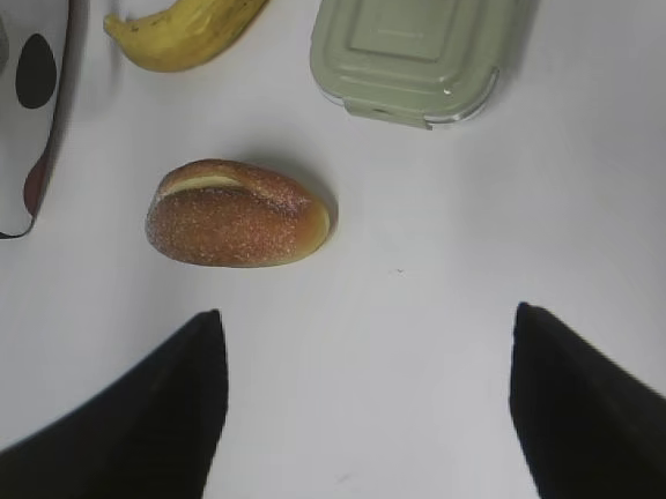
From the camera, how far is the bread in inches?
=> Approx. 12.1 in
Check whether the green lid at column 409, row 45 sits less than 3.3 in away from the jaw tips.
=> No
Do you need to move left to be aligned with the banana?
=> Yes
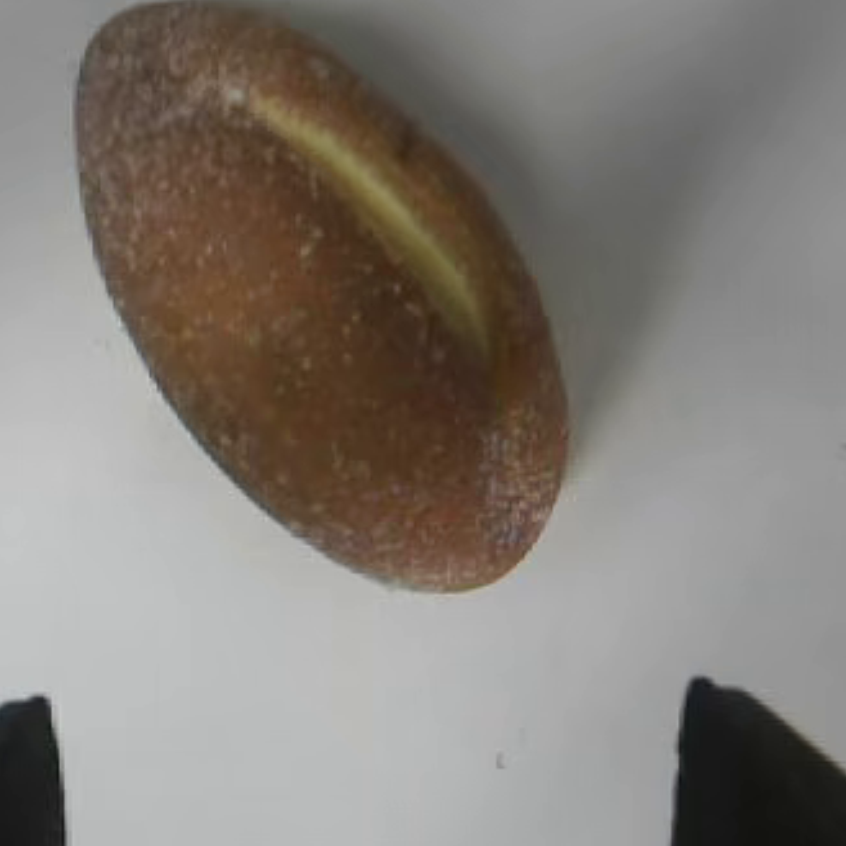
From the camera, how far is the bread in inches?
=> Approx. 7.7 in
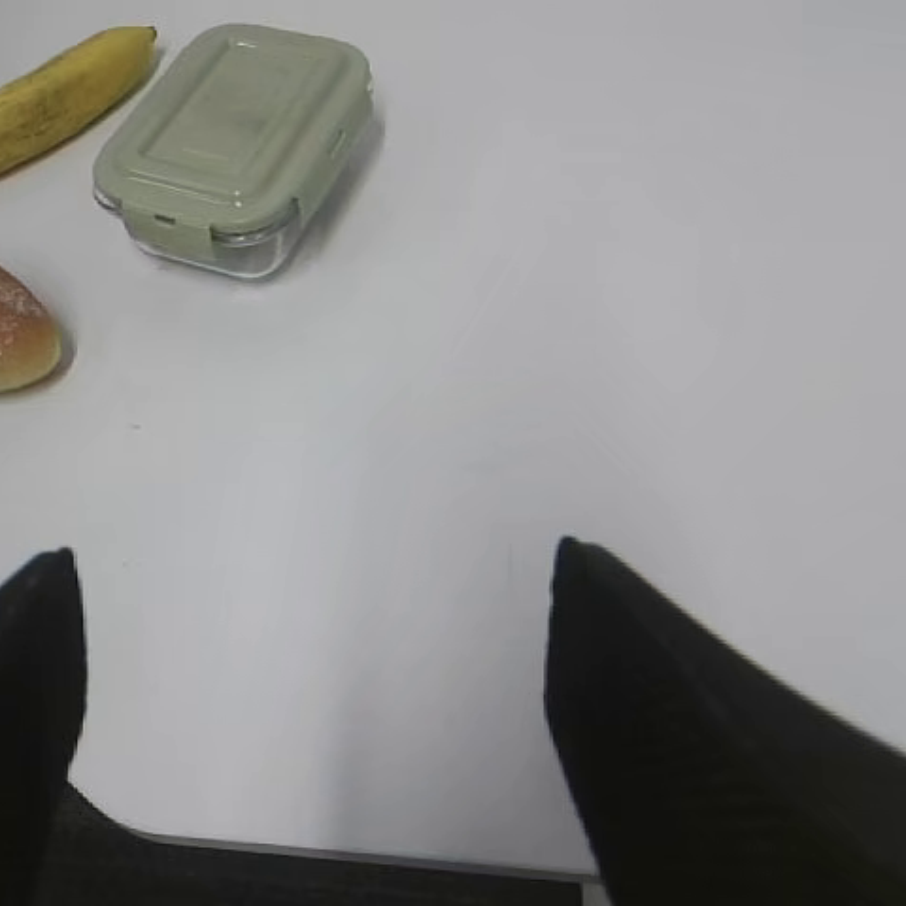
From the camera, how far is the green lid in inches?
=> Approx. 17.2 in
